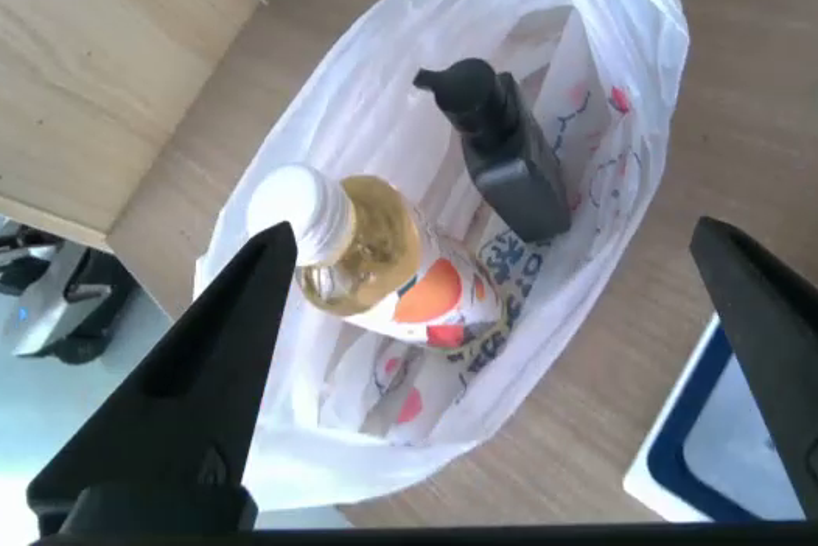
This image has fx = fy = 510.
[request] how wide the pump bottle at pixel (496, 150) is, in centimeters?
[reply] Roughly 4 centimeters
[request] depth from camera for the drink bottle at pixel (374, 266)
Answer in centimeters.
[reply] Roughly 22 centimeters
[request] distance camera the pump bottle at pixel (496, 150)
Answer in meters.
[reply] Roughly 0.26 meters
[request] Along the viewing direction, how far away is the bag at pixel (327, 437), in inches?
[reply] Roughly 12 inches
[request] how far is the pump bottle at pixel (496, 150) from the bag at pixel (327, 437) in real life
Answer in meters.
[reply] Roughly 0.20 meters
